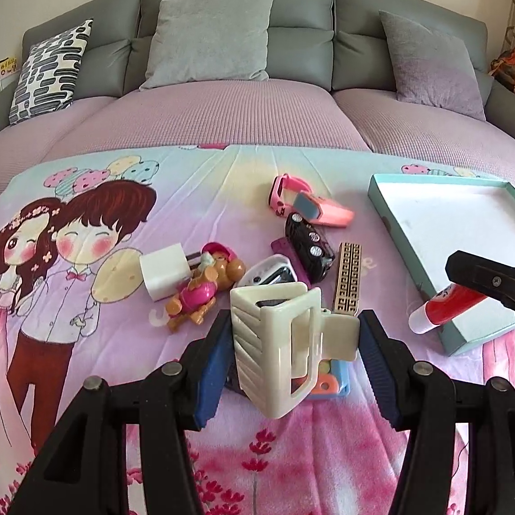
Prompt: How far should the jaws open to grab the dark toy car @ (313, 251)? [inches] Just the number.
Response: 1

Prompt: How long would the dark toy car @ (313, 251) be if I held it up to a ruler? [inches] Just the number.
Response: 3

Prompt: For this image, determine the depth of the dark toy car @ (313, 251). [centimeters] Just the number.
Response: 24

